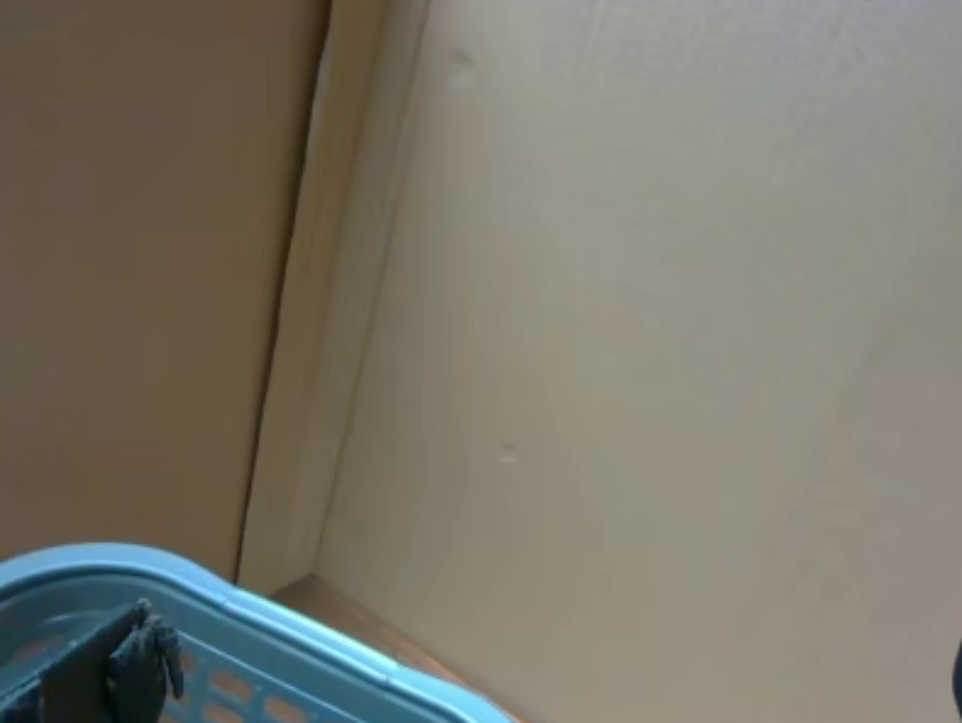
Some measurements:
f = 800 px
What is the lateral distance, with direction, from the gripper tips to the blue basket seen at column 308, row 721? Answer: Roughly 13.3 centimeters to the left for the blue basket seen at column 308, row 721.
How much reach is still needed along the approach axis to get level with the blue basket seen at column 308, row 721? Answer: 21.9 centimeters more.
